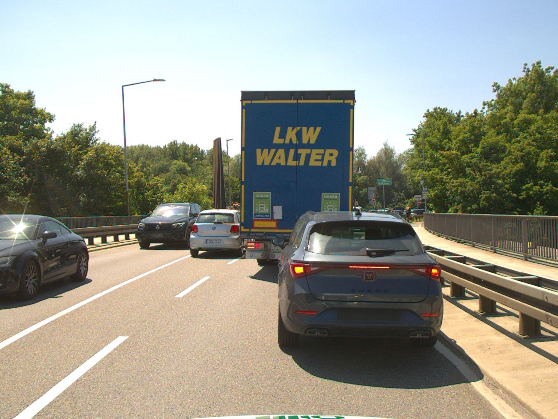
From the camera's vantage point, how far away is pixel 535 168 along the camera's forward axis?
1836 inches

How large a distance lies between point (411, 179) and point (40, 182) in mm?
39987

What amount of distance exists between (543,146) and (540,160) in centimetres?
439

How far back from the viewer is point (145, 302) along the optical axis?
902cm

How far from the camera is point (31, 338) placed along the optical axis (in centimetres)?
658

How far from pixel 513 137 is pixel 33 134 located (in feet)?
130

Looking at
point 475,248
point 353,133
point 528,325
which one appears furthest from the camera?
point 475,248

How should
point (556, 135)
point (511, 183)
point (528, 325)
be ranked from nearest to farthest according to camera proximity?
point (528, 325), point (511, 183), point (556, 135)

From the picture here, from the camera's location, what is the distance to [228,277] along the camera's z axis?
40.7 feet

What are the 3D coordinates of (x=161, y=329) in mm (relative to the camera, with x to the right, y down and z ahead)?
(-1477, 1436, 7087)

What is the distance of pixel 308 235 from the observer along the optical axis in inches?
234

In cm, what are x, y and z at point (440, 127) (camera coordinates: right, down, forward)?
(1885, -906, 6584)

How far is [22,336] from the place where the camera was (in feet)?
21.7

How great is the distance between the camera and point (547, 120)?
2054 inches

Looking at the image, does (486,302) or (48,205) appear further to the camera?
(48,205)

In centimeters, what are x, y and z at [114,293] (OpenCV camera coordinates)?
(-289, 141, 985)

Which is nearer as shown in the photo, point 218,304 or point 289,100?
point 218,304

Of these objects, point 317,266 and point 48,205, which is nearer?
point 317,266

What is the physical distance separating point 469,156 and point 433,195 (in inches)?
195

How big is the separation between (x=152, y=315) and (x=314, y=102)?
21.4 feet

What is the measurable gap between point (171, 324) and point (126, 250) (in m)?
13.8

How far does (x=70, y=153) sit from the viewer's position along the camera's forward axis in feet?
110

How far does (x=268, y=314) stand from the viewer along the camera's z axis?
26.7 ft
